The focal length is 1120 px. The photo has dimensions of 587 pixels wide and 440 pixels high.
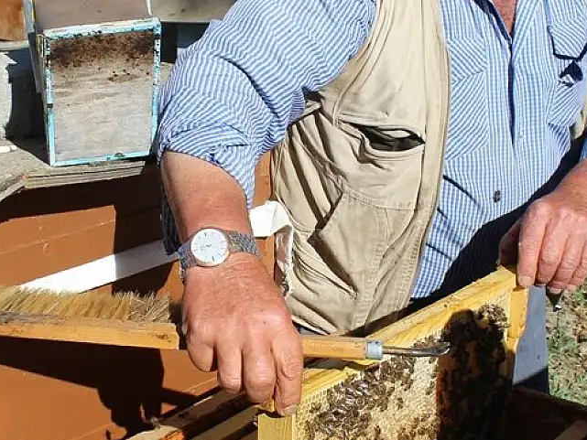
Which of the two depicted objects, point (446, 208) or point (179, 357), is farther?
point (179, 357)

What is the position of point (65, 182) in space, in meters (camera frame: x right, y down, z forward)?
(-0.49, -0.08, 2.40)

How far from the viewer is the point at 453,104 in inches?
81.4

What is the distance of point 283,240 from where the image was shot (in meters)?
2.21

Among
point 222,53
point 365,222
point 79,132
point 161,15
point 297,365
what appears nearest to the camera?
point 297,365

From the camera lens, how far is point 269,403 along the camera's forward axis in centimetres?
148

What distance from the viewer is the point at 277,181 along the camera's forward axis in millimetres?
2195

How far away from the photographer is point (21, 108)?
2.78 meters

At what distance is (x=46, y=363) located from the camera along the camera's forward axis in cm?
252

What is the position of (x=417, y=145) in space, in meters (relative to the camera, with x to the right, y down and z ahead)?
(0.22, -0.13, 2.01)

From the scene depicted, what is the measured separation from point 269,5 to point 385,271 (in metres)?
0.58

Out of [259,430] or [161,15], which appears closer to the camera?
[259,430]

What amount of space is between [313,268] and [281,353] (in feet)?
2.38

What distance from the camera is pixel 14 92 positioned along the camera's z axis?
278 centimetres

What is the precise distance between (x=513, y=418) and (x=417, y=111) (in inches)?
24.3

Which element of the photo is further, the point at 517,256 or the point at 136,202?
the point at 136,202

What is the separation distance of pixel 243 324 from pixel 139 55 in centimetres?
128

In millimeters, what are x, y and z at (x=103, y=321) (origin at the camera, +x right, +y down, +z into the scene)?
(-272, 145, 1612)

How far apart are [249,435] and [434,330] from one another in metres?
0.38

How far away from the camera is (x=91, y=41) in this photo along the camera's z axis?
250 cm

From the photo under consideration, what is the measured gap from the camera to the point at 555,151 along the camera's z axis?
230cm

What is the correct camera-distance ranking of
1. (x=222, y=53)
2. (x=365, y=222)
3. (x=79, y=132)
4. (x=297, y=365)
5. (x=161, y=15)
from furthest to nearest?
(x=161, y=15) → (x=79, y=132) → (x=365, y=222) → (x=222, y=53) → (x=297, y=365)

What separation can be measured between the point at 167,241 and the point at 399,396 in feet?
1.61
